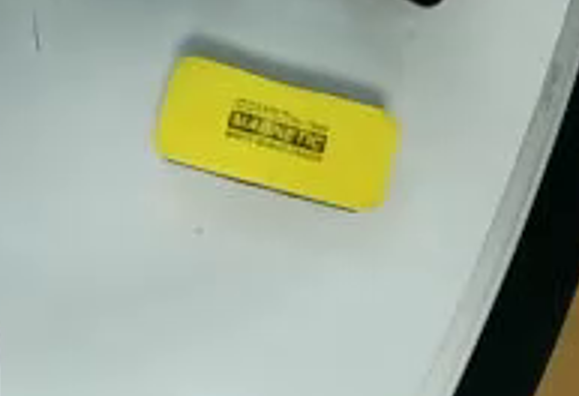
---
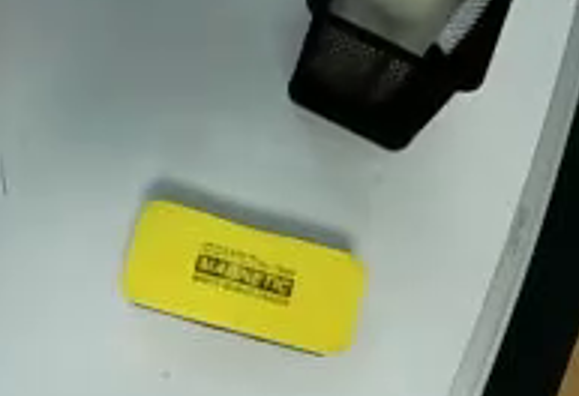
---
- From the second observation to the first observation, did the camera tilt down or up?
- down
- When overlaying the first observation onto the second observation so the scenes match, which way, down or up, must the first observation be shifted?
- down
